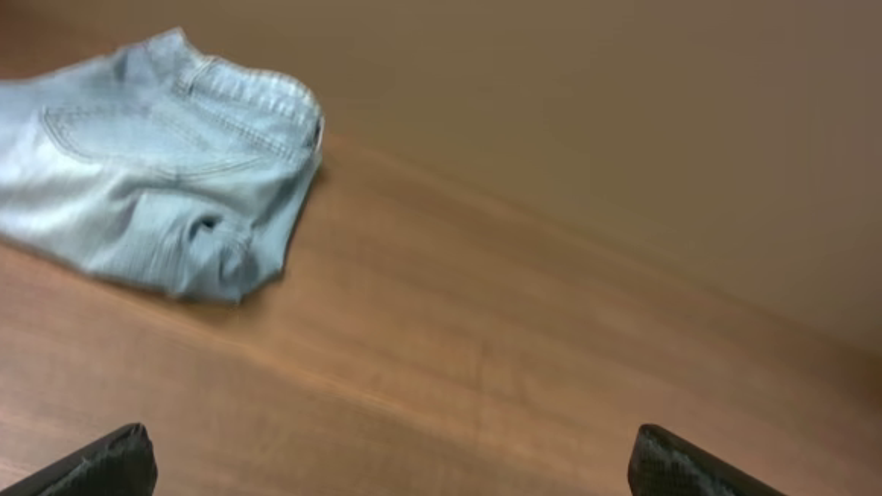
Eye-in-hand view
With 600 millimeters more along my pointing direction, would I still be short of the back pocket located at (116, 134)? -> No
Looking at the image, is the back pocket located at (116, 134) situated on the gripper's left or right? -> Left
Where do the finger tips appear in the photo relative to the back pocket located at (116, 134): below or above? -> Below
